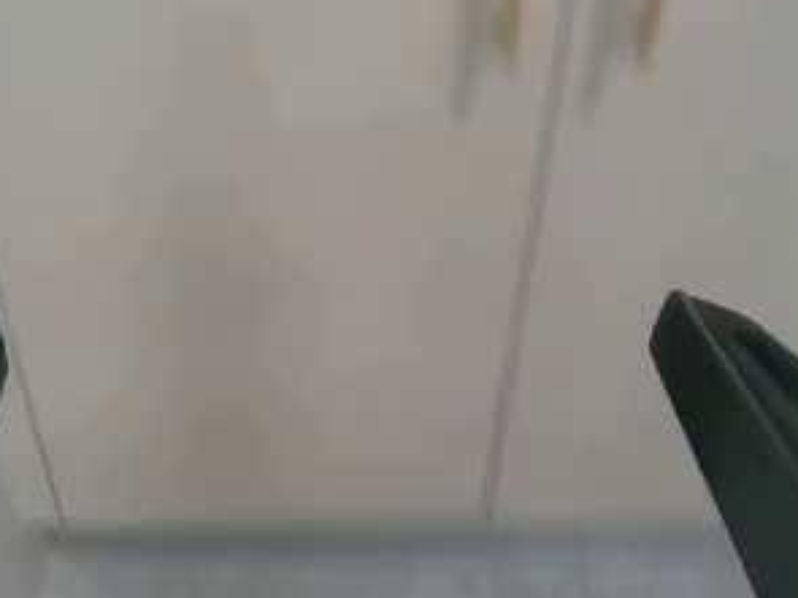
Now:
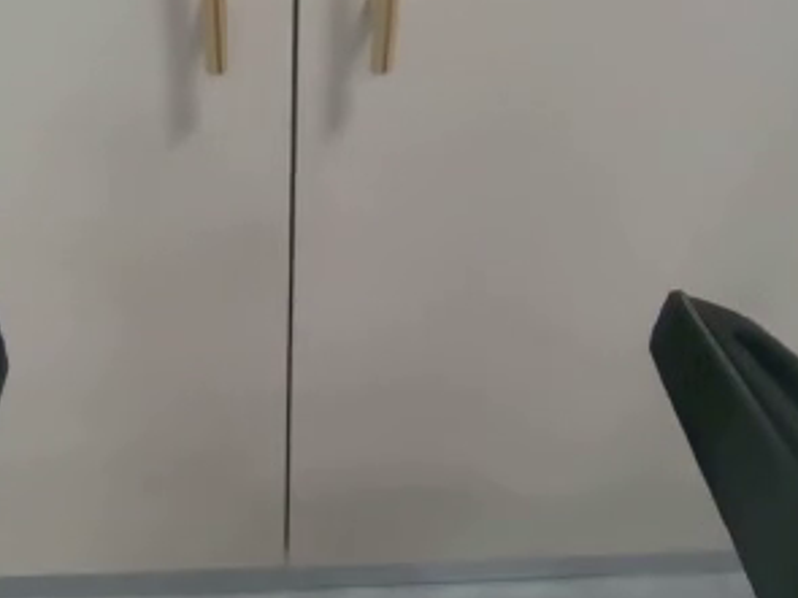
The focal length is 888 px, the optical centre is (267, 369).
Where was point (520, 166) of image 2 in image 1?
[743, 145]
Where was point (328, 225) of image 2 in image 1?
[570, 197]
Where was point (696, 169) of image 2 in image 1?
out of view
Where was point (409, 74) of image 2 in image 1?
[660, 65]
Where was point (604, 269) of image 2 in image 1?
out of view
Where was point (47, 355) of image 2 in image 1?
[311, 312]
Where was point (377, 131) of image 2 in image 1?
[625, 114]
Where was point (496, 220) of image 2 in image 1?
[715, 193]
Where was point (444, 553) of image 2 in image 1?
[625, 516]
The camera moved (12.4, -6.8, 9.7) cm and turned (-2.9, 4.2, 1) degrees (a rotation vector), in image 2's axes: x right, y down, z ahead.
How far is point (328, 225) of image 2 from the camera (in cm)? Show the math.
Match in image 1: (570, 197)
Lens distortion: small
With the camera's turn undone = (570, 197) rotated by (2.9, -4.2, -1) degrees = (499, 149)
Parallax in x = 499 − 328 = 171 px
Pixels from centre = 499 − 267 = 232 px
Depth = (focal length × move right − pixels from centre × move ahead) ÷ parallax = (888 × 12.4 − 232 × 9.7) ÷ 171 = (11011.2 − 2250.4) ÷ 171 = 8760.8 ÷ 171 = 51.2 cm
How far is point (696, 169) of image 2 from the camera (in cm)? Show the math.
Match in image 1: out of view, so can't triangulate
Depth by eye ≈ 48.4 cm
